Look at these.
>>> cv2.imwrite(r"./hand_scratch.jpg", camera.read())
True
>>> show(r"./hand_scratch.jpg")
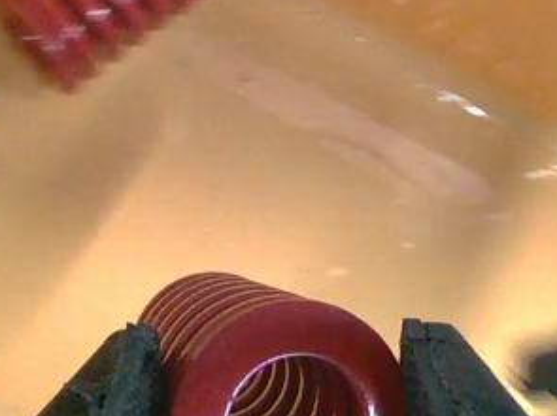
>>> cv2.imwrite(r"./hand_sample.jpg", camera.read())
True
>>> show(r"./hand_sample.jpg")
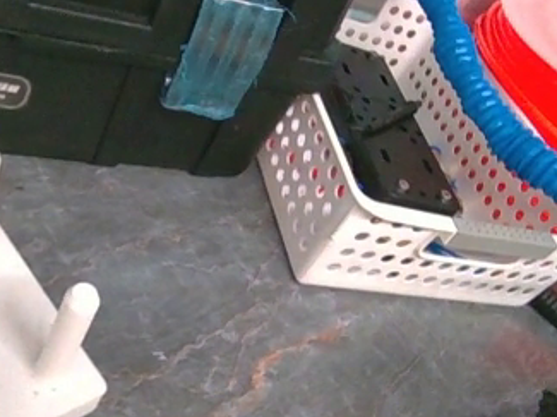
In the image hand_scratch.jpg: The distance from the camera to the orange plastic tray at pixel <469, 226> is 22.7 cm.
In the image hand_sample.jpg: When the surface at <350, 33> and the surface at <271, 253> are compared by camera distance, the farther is the surface at <350, 33>.
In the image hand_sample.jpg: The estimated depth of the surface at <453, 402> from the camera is 40.3 cm.
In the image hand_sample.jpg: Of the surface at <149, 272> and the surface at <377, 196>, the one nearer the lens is the surface at <149, 272>.
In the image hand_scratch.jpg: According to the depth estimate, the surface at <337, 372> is 9.5 cm from the camera.
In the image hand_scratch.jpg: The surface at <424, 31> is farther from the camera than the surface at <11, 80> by 2.9 cm.
